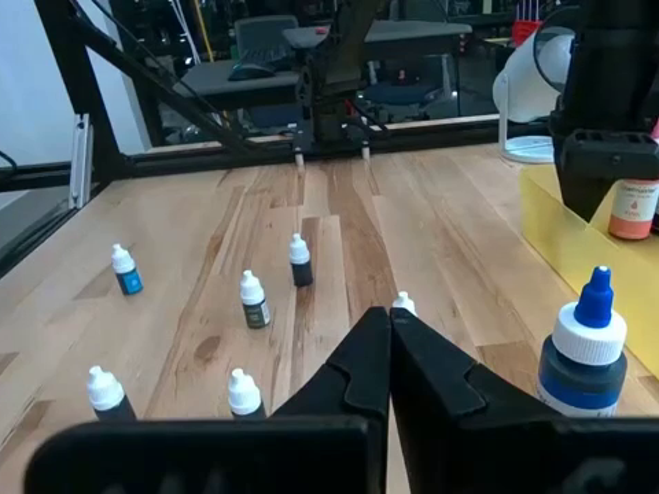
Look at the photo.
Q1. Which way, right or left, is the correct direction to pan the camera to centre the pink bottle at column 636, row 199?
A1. Right

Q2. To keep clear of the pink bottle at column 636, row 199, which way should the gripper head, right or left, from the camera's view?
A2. Left

